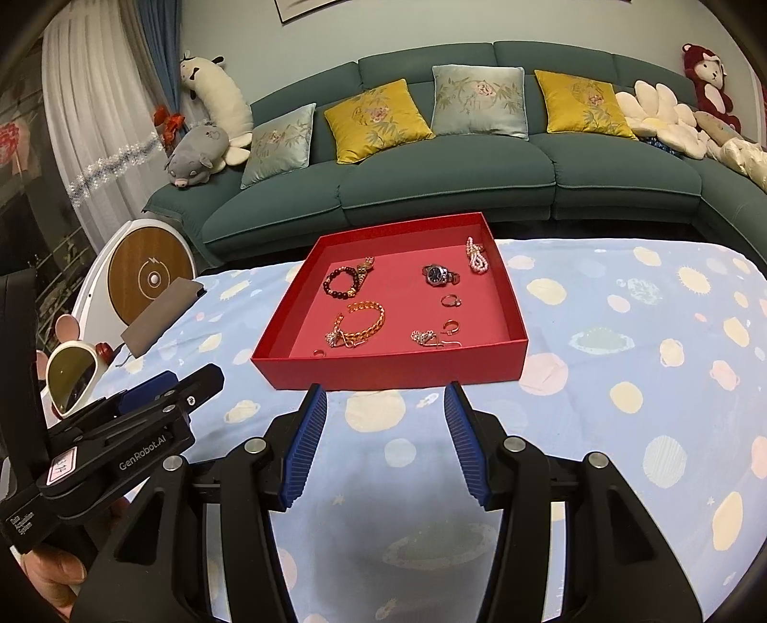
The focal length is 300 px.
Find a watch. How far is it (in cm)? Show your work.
Location: (437, 275)
Endpoints: (425, 276), (456, 273)
Span in the image = √((456 − 425)² + (276 − 273)²) = 31 px
True span ≈ 3.9 cm
Distance from the camera = focal length × true span ÷ span in the image = 300 × 3.9 ÷ 31 = 37.7 cm
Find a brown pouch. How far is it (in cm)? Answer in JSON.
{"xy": [182, 293], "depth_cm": 51.1}
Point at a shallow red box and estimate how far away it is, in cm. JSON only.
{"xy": [288, 334], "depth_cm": 32.2}
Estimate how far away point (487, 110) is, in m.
0.94
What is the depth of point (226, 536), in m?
0.04
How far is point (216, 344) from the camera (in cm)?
37.0
